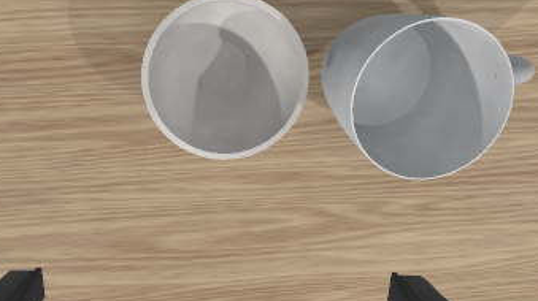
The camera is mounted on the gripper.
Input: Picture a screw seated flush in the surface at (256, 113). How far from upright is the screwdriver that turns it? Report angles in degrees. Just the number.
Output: 57
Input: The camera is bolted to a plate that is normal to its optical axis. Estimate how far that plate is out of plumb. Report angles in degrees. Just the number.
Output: 69
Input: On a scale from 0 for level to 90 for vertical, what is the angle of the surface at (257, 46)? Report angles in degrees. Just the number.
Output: 50
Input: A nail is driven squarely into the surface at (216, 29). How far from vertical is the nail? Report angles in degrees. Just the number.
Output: 49
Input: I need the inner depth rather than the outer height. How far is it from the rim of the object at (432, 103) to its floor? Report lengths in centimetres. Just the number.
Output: 8.6
